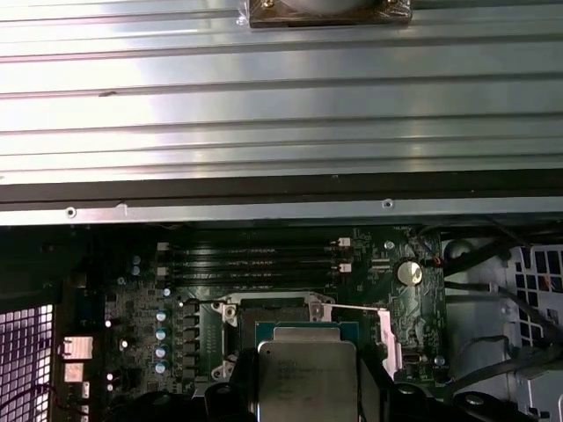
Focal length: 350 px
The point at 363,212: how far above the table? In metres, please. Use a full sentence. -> The point at 363,212 is 0.176 meters above the table.
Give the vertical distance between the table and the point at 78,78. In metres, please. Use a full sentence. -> Relative to the table, the height of the point at 78,78 is 0.000 meters.
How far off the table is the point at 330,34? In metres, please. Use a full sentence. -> Relative to the table, the height of the point at 330,34 is 0.000 meters.
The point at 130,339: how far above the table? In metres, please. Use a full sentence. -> Relative to the table, the height of the point at 130,339 is 0.031 meters.
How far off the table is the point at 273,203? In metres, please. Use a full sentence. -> Measured up from the table, the point at 273,203 is at 0.177 meters.
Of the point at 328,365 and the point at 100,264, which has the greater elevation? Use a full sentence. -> The one that's higher is the point at 328,365.
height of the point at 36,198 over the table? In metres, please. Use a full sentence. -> Measured up from the table, the point at 36,198 is at 0.178 meters.
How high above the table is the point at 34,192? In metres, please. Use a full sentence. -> Relative to the table, the height of the point at 34,192 is 0.178 meters.
